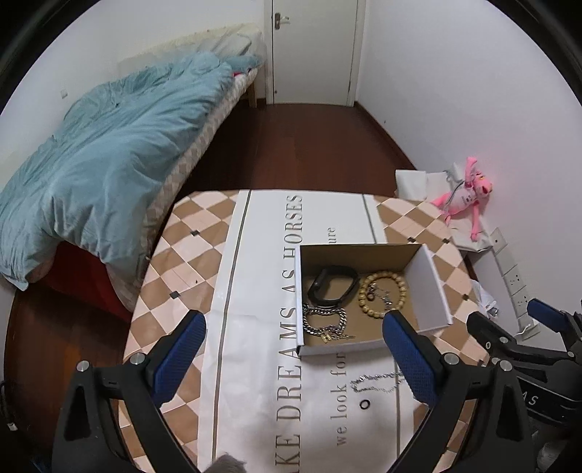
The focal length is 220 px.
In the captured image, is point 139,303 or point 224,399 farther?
point 139,303

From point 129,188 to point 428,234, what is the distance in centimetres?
56.5

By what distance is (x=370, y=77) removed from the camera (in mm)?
1507

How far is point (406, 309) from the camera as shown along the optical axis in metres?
0.29

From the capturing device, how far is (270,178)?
1.18 m

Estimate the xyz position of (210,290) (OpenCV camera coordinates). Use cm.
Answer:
(-11.9, 6.2, 30.1)

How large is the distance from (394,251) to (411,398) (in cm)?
20.4

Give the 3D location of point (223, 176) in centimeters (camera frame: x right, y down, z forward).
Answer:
(-40.1, -41.0, 119.8)

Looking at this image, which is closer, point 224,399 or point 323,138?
point 224,399

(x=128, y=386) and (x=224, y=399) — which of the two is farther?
(x=224, y=399)

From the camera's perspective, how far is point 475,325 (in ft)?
0.38

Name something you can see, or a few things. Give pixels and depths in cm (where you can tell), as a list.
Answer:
- wooden bead bracelet [382,294]
- black band [333,285]
- teal duvet [109,152]
- chunky silver chain [325,322]
- white lettered runner [254,327]: 27.2 cm
- open cardboard box [434,287]: 23.9 cm

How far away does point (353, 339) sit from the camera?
26.3 cm

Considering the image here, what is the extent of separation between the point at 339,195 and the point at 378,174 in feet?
3.29

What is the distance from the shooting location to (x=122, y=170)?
29.9 centimetres

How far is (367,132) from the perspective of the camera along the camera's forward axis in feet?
5.37

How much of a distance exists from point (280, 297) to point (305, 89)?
2.30m

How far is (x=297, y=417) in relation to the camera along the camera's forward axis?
8.06 inches
